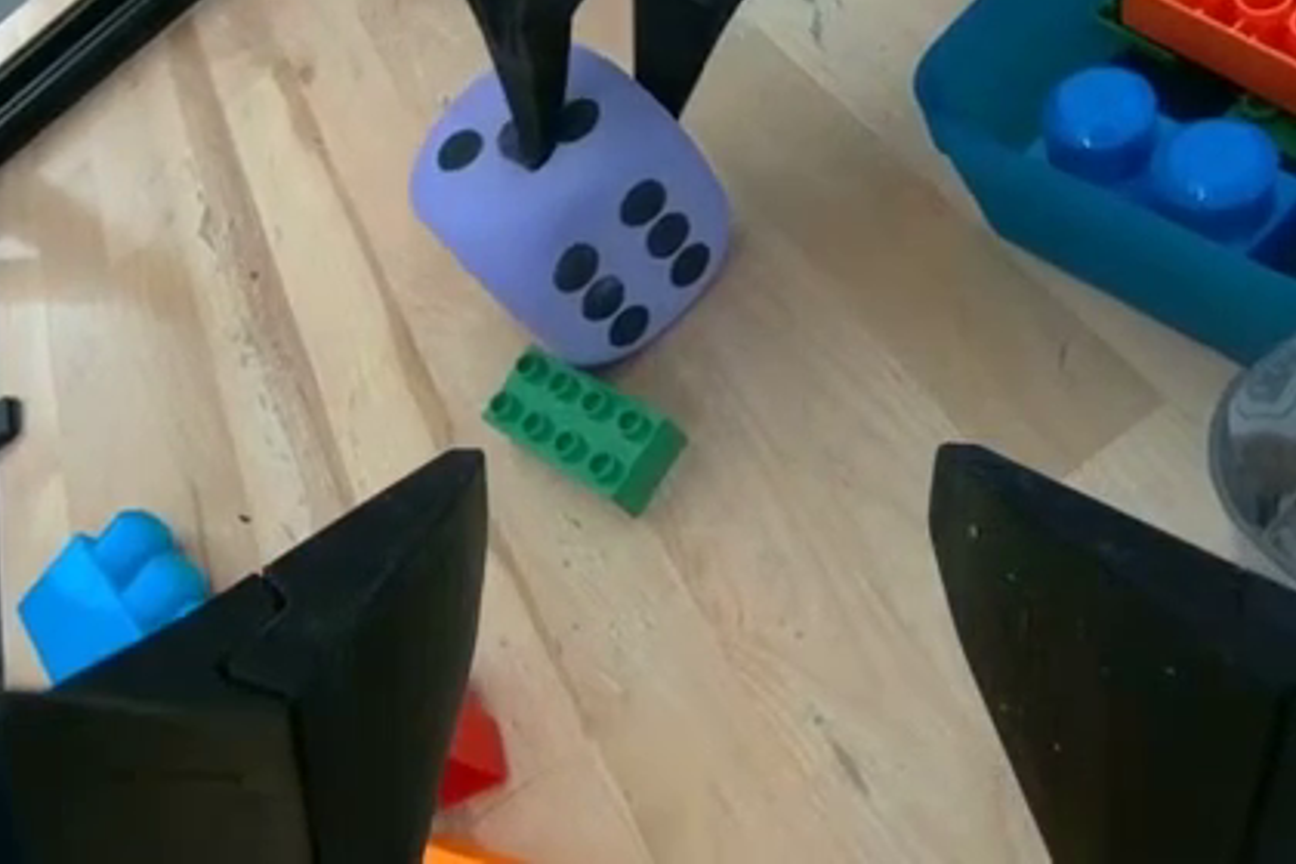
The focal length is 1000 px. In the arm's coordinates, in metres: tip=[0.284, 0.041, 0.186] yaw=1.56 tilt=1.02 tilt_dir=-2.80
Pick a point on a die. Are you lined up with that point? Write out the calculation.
Die: at (587, 236)
Spot straight below the gripper: (1023, 741)
Gap right in the image ≈ -0.084 m
Gap up in the image ≈ 0.139 m
Image right, in the arm's axes = (cos(yaw), sin(yaw)) = (cos(1.56), sin(1.56)) = (0.011, 1.000)
Image up, in the arm's axes = (-sin(yaw), cos(yaw)) = (-1.000, 0.011)
Move = gap right × image right + gap up × image up = -0.084 × (0.011, 1.000) + 0.139 × (-1.000, 0.011) = (-0.140, -0.082) m
New position = tip + move = (0.284, 0.041) + (-0.140, -0.082) = (0.144, -0.041) m
Distance to move = √((-0.140)² + (-0.082)²) = 0.162 m
Lined up (within 0.02 m)? 0.162 ≥ 0.02, so no
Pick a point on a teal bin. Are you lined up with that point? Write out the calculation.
Teal bin: at (1026, 35)
Spot straight below the gripper: (1023, 741)
Gap right in the image ≈ 0.048 m
Gap up in the image ≈ 0.183 m
Image right, in the arm's axes = (cos(yaw), sin(yaw)) = (cos(1.56), sin(1.56)) = (0.011, 1.000)
Image up, in the arm's axes = (-sin(yaw), cos(yaw)) = (-1.000, 0.011)
Move = gap right × image right + gap up × image up = 0.048 × (0.011, 1.000) + 0.183 × (-1.000, 0.011) = (-0.182, 0.050) m
New position = tip + move = (0.284, 0.041) + (-0.182, 0.050) = (0.102, 0.091) m
Distance to move = √((-0.182)² + 0.050²) = 0.189 m
Lined up (within 0.02 m)? 0.189 ≥ 0.02, so no
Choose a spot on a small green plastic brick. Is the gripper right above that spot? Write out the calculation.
Small green plastic brick: at (581, 427)
Spot straight below the gripper: (1023, 741)
Gap right in the image ≈ -0.112 m
Gap up in the image ≈ 0.102 m
Image right, in the arm's axes = (cos(yaw), sin(yaw)) = (cos(1.56), sin(1.56)) = (0.011, 1.000)
Image up, in the arm's axes = (-sin(yaw), cos(yaw)) = (-1.000, 0.011)
Move = gap right × image right + gap up × image up = -0.112 × (0.011, 1.000) + 0.102 × (-1.000, 0.011) = (-0.103, -0.111) m
New position = tip + move = (0.284, 0.041) + (-0.103, -0.111) = (0.181, -0.070) m
Distance to move = √((-0.103)² + (-0.111)²) = 0.151 m
Lined up (within 0.02 m)? 0.151 ≥ 0.02, so no
